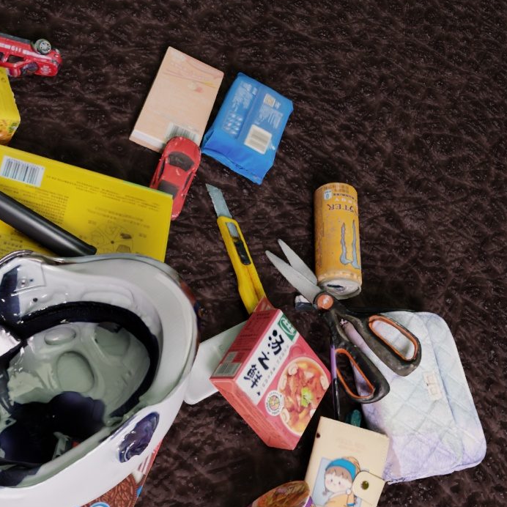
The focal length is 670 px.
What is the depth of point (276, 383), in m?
0.71
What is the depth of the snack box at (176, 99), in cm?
88.4
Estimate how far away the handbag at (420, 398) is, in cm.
79.5
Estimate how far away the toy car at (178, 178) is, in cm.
81.6
